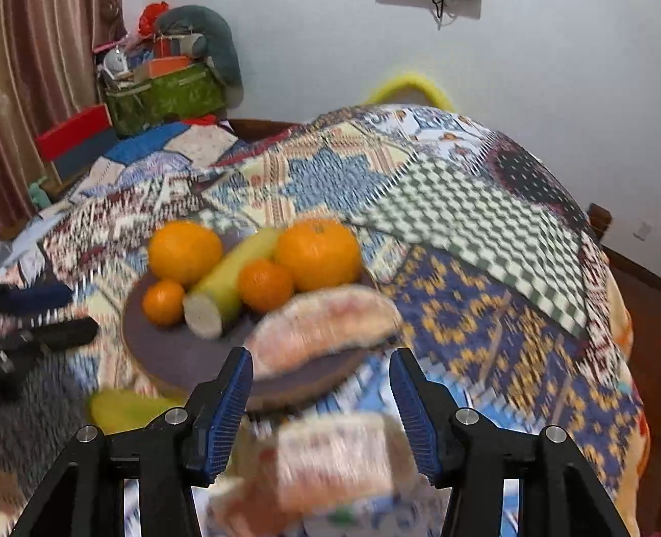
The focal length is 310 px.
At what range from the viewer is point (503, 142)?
440 mm

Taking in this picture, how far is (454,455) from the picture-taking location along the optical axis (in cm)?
6.3

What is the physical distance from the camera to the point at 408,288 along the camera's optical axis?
0.24 m

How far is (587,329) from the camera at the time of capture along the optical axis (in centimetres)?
22.3

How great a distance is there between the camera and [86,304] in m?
0.21

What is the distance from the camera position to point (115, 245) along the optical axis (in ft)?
0.87

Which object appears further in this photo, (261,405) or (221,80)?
(221,80)

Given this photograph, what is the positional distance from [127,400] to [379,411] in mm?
144

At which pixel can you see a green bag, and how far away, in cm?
[164,99], 113.7 cm

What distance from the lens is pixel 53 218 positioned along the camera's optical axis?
559 millimetres

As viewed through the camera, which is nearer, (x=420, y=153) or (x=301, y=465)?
(x=301, y=465)

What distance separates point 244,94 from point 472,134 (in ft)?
4.55

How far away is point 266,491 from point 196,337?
0.12 meters

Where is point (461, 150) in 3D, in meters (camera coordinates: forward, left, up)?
(0.412, -0.193, 0.174)

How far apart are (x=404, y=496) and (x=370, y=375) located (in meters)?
0.08

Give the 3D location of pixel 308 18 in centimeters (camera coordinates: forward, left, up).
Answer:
(104.3, 8.1, 107.8)

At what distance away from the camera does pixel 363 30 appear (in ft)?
3.31
